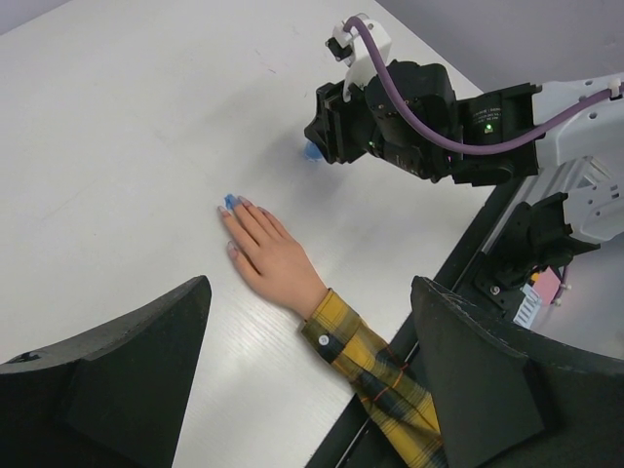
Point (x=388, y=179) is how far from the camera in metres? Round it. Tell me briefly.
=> Seen from the camera, point (x=388, y=179) lies at a depth of 0.62 m.
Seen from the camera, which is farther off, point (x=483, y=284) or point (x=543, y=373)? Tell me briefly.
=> Comparing how far point (x=483, y=284) and point (x=543, y=373) are from the camera, the farther is point (x=483, y=284).
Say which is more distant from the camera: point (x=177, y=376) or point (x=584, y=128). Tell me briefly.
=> Between point (x=584, y=128) and point (x=177, y=376), the one that lies farther from the camera is point (x=584, y=128).
